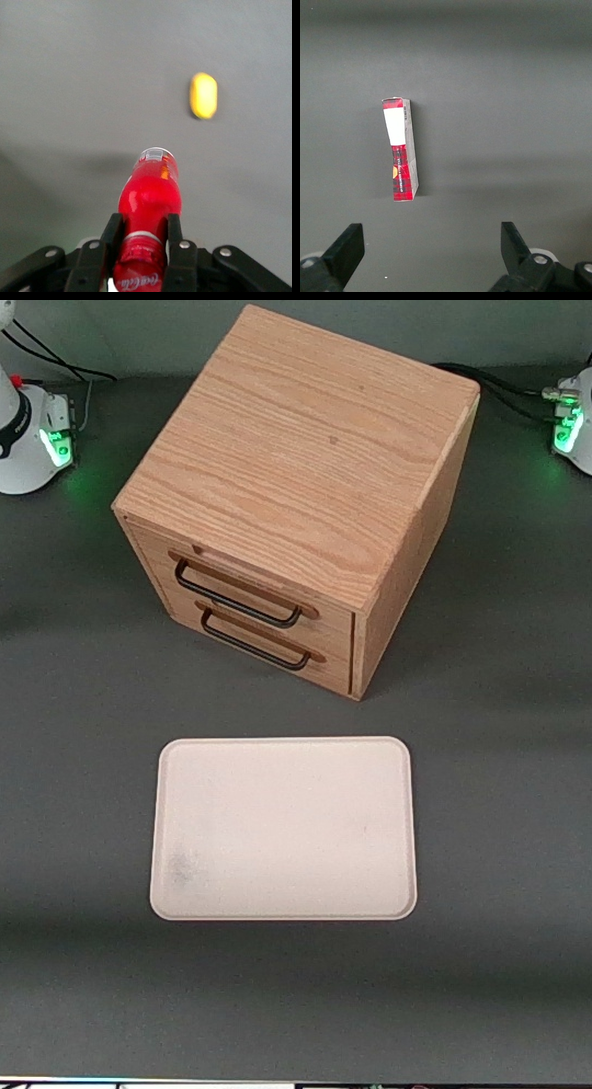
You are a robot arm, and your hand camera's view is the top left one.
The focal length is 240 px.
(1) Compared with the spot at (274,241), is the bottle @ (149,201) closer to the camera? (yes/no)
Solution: Yes
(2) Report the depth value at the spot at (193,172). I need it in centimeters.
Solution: Looks like 51.1 centimeters.
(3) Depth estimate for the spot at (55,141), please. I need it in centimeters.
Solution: I'd say 51.4 centimeters.
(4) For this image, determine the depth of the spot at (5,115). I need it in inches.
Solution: I'd estimate 19.9 inches.
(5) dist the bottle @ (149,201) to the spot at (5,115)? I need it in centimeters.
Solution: Around 47.9 centimeters, point to point.
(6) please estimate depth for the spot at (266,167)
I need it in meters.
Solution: It's about 0.497 meters away.
